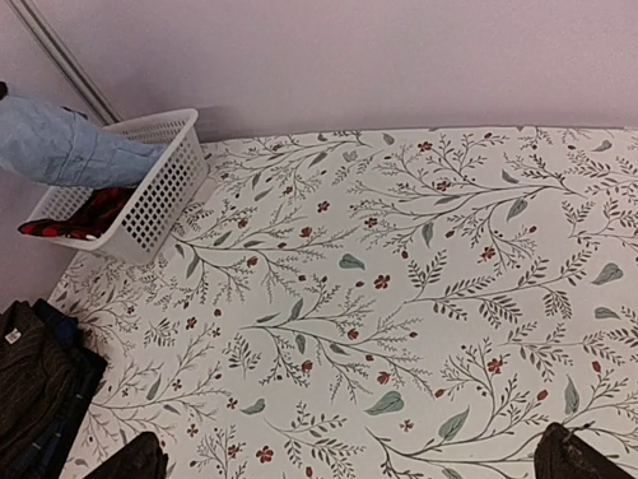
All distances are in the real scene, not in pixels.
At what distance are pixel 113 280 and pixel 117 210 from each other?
0.364ft

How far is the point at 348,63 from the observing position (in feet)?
1.717

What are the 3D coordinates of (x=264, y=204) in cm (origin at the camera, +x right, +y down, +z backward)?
(-7.3, -4.7, -57.7)

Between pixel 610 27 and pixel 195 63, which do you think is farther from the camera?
pixel 195 63

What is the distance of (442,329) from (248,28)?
0.448 metres

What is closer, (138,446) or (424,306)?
(138,446)

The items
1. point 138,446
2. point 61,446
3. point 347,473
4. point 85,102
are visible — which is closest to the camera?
point 138,446

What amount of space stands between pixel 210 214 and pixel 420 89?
1.107ft

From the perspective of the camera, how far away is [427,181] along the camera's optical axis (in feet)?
1.573

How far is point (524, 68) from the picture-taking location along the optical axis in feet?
1.392

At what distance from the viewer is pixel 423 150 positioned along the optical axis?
51.3cm

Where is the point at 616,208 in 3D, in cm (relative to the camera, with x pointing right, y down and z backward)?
(28.9, -3.0, -35.3)

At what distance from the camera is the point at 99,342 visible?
55.3 cm

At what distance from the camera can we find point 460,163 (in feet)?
1.556

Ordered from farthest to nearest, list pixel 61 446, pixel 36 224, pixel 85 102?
pixel 85 102, pixel 36 224, pixel 61 446

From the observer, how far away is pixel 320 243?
1.610ft

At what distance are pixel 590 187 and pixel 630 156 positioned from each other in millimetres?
71

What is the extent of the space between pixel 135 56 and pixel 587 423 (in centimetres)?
79.1

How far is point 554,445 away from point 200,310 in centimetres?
46.9

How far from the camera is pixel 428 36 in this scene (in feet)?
1.457

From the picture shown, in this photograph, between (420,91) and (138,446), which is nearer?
(138,446)

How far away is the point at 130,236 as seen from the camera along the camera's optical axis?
547mm

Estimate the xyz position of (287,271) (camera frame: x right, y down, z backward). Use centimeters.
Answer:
(-3.6, 3.6, -48.4)
